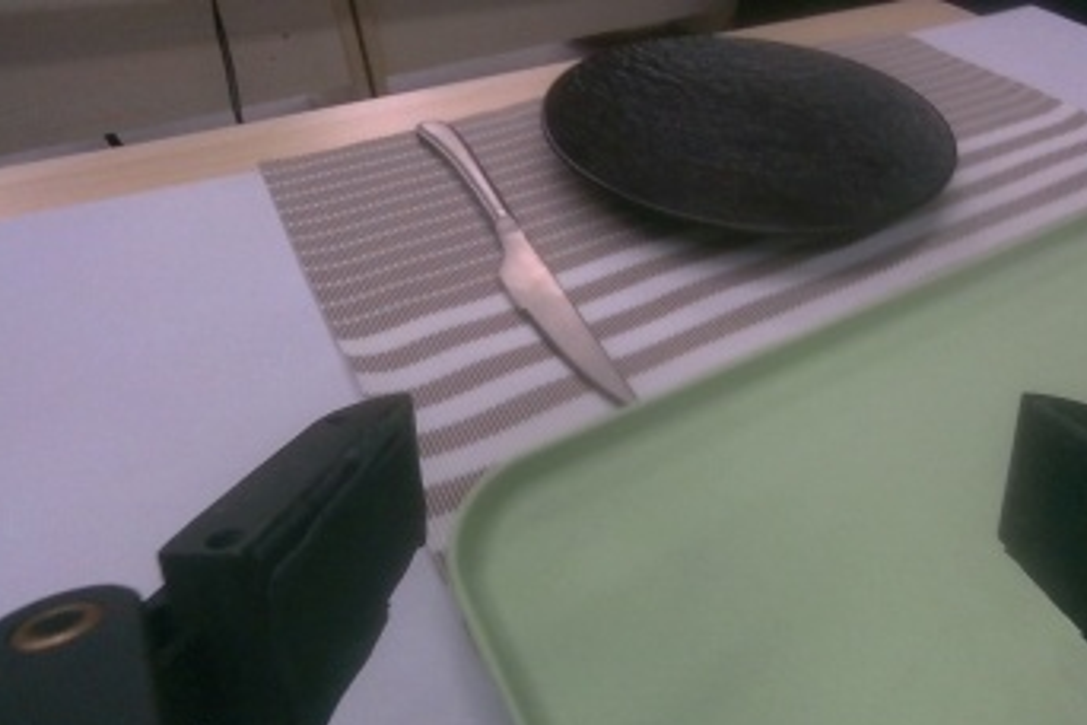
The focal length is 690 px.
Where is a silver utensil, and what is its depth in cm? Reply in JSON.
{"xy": [538, 297], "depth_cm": 27.8}
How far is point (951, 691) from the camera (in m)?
0.179
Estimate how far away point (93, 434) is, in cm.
22.3
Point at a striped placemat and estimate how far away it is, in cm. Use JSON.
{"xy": [688, 294], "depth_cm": 28.5}
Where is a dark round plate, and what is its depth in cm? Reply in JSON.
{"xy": [754, 135], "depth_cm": 36.4}
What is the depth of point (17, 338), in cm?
25.1
